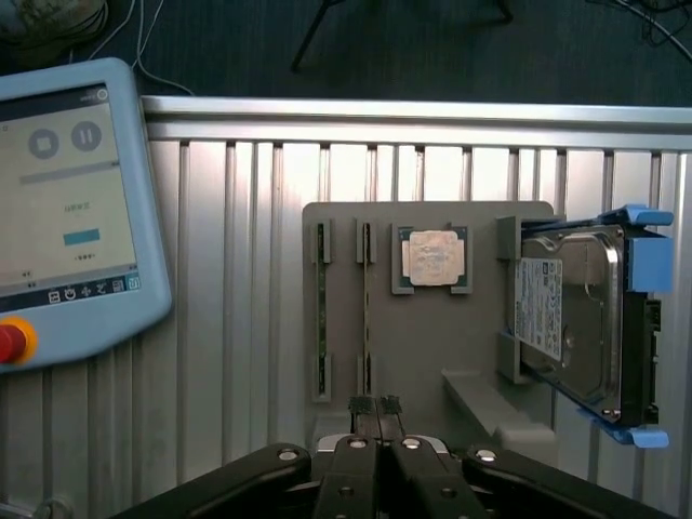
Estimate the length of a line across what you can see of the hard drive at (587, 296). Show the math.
Real size ≈ 10.2 cm
Endpoints: (586, 408), (588, 224)
Size in pixels = √((588 - 586)² + (408 - 224)²) = 184 px
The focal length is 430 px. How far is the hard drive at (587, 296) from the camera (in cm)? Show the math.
Distance = focal length · real size / size in pixels = 430 · 10.2 / 184 = 23.8 cm
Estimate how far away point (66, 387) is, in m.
0.37
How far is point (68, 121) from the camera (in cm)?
33.1
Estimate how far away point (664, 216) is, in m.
0.19
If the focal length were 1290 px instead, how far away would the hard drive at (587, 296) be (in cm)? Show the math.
Distance = focal length · real size / size in pixels = 1290 · 10.2 / 184 = 71.5 cm
